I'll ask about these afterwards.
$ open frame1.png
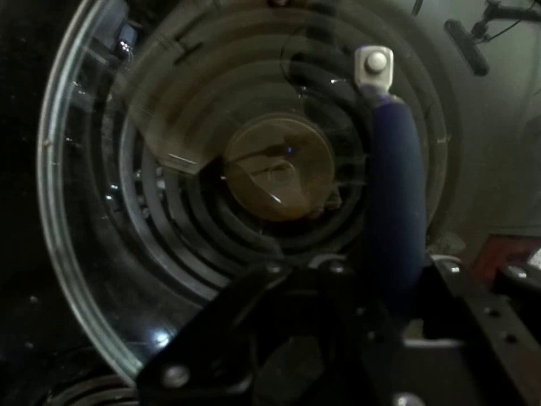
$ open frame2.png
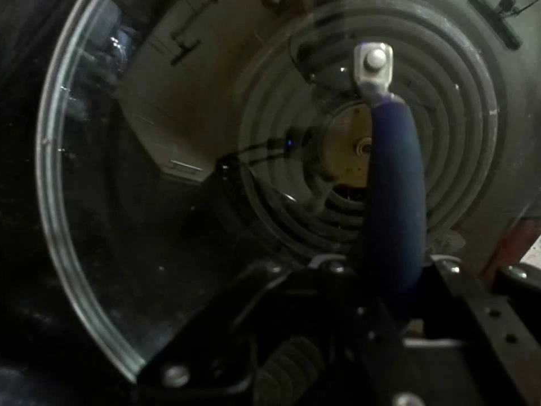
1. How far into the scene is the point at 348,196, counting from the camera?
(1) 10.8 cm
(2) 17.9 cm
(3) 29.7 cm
(3) 29.7 cm
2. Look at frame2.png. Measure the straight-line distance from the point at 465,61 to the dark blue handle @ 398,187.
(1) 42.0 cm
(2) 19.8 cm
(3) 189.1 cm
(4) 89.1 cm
(2) 19.8 cm
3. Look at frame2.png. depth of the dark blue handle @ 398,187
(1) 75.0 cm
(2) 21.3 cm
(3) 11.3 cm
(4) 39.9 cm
(3) 11.3 cm
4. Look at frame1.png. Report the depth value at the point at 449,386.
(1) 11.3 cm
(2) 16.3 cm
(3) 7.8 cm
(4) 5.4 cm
(3) 7.8 cm
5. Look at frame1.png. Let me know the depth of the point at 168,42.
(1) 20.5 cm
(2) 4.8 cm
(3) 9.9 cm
(1) 20.5 cm
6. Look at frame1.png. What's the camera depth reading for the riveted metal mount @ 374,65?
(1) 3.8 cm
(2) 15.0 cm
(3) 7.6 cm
(2) 15.0 cm
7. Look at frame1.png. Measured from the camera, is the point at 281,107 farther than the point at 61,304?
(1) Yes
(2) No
(2) No
